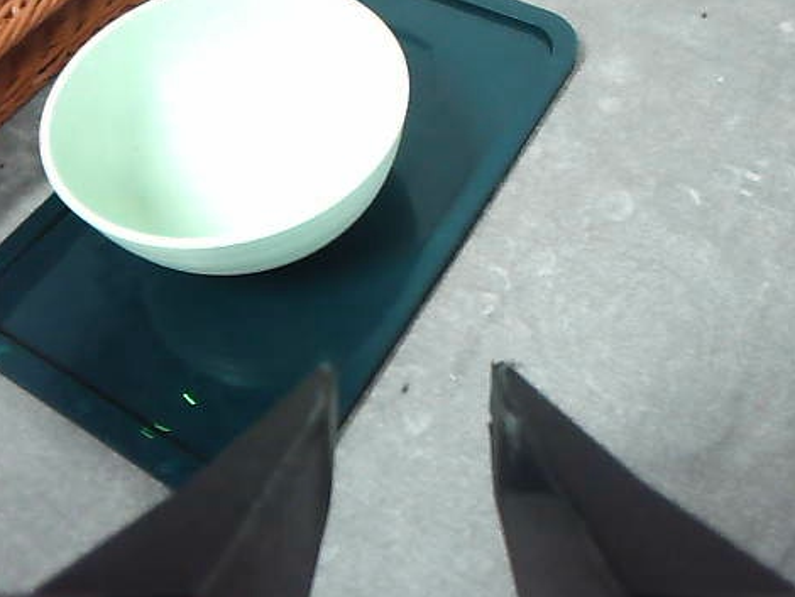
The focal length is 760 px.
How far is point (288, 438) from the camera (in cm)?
9.7
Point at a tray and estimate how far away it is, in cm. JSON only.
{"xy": [164, 361], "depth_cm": 28.6}
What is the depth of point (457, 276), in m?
0.304
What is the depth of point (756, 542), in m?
0.244
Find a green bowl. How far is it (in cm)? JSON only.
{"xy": [220, 132], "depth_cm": 33.3}
